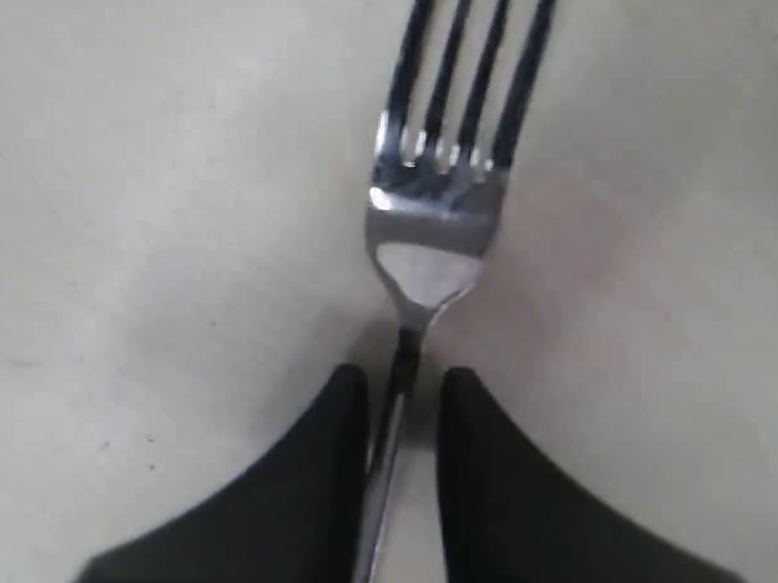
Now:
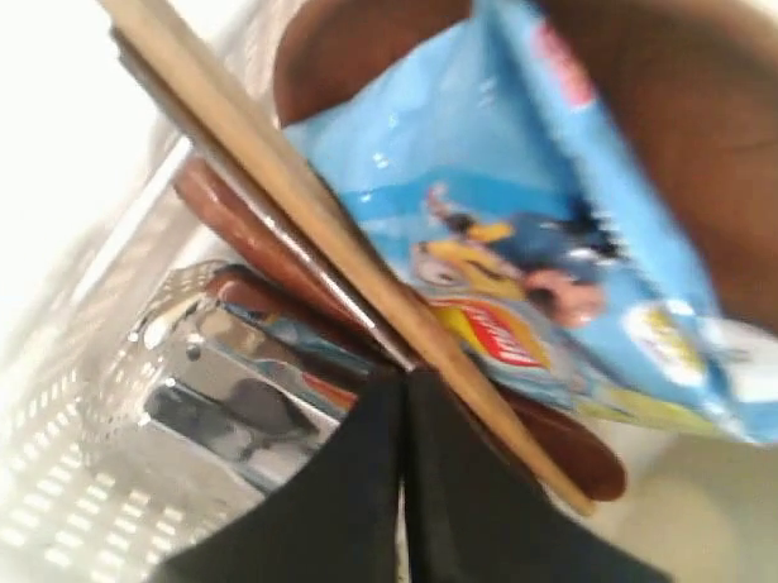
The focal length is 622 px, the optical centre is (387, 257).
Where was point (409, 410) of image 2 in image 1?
on the gripper
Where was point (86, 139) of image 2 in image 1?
out of view
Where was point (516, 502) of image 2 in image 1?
on the gripper
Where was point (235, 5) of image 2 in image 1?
out of view
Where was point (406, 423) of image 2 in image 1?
on the gripper
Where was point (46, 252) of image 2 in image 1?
out of view
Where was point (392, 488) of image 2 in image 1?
on the gripper
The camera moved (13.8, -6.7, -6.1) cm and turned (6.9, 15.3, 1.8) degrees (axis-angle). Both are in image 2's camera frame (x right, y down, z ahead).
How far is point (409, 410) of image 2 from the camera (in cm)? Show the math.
Match in image 1: it moves with the camera, so can't triangulate
Depth ≈ 9.8 cm
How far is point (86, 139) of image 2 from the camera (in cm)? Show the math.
Match in image 1: out of view, so can't triangulate
Depth ≈ 19.5 cm
